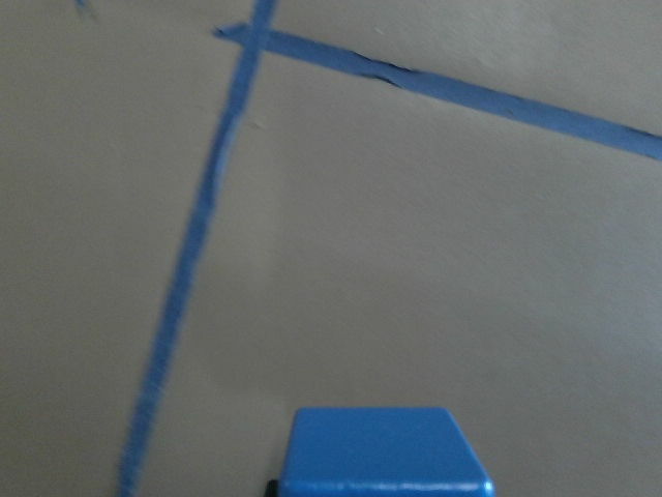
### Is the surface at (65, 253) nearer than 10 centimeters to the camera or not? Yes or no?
No

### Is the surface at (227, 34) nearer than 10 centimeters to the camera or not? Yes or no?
No

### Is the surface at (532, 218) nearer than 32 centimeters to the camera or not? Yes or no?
Yes

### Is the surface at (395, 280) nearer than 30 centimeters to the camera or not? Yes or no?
Yes

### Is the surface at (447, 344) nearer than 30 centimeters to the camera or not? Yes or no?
Yes

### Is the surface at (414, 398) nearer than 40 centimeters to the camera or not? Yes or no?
Yes

